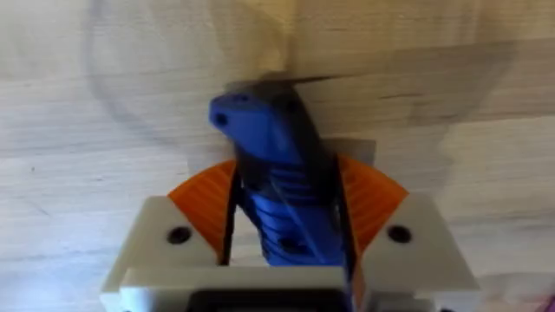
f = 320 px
Q: In terms of depth, which comes first from the camera: the surface at 50,222 or the screwdriver near 277,187? Format: JSON
A: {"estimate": "screwdriver near 277,187"}
Q: how much further back is the surface at 526,182 compared to the surface at 257,68
(Unit: m) Format: JSON
A: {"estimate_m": 0.042}
Q: How far off is the surface at 35,214 from whoever took this picture? (Unit: m) Format: JSON
A: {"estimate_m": 0.216}
Q: Tell me the distance from the viewpoint to the surface at 84,29. (Unit: m) Format: JSON
A: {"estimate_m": 0.159}
Q: how far away is the surface at 375,23 from the camera in this shot
(Unit: m) Format: JSON
A: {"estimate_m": 0.162}
Q: i need the depth for the surface at 492,125
(Unit: m) Format: JSON
A: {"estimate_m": 0.193}
Q: Based on this photo, what's the distance between the screwdriver near 277,187 and the surface at 84,29? (Unit: m) Format: JSON
A: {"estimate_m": 0.129}
